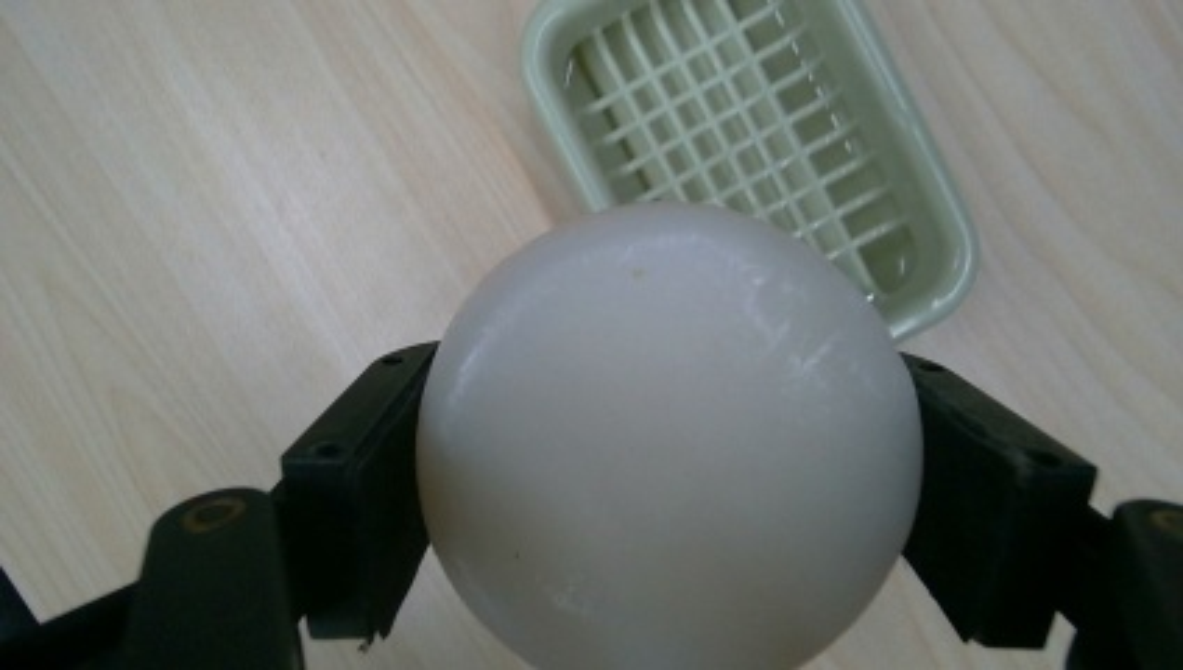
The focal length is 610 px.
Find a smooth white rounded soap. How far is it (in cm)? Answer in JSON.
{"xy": [671, 417], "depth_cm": 7.0}
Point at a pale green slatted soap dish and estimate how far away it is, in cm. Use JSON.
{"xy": [729, 104], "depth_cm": 17.0}
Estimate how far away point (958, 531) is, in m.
0.075
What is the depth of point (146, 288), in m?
0.194
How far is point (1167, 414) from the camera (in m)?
0.182
